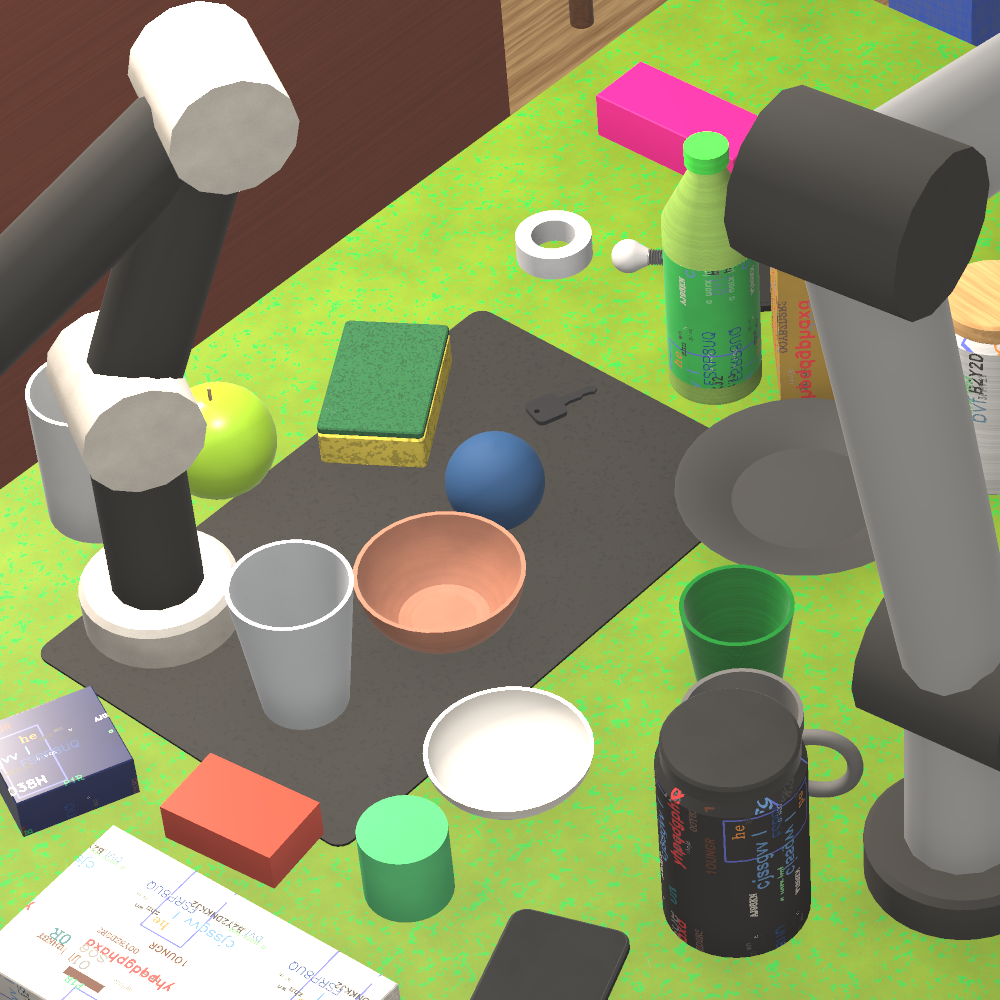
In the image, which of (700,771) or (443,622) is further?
(443,622)

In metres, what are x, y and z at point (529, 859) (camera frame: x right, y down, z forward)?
(0.018, 0.220, 2.410)

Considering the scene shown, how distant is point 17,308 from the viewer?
2360 mm

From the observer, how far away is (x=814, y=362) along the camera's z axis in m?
2.66

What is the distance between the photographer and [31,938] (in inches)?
92.36

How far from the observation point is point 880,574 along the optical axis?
2.15 metres

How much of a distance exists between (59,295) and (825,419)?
57.5 cm

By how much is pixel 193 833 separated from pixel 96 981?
0.14m

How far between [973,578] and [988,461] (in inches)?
18.38

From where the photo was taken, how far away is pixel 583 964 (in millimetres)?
2335

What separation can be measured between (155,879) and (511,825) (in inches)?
8.84

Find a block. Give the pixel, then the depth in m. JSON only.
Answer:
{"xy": [666, 116], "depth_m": 2.879}

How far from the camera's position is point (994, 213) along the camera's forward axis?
283.2 centimetres

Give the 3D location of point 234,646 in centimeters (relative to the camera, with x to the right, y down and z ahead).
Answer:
(-17.3, 9.5, 256.0)

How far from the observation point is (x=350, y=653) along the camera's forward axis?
8.154 feet

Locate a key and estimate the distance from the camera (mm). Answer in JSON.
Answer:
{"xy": [554, 405], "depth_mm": 2704}

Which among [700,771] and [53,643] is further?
[53,643]

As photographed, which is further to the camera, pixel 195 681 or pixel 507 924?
pixel 195 681

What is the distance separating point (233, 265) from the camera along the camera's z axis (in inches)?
128.39
